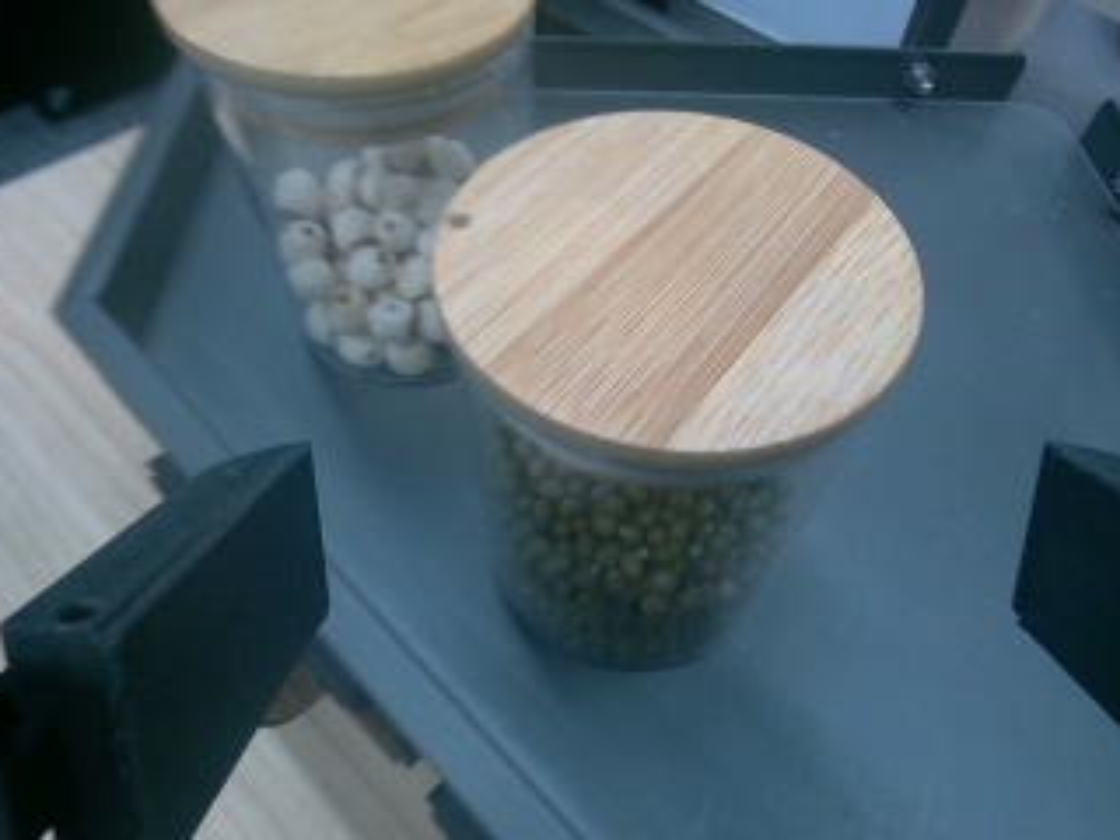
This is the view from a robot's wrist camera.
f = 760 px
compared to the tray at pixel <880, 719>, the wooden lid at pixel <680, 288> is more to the left in this shot.
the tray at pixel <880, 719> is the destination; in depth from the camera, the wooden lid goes farther
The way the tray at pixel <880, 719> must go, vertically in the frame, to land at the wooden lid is up.
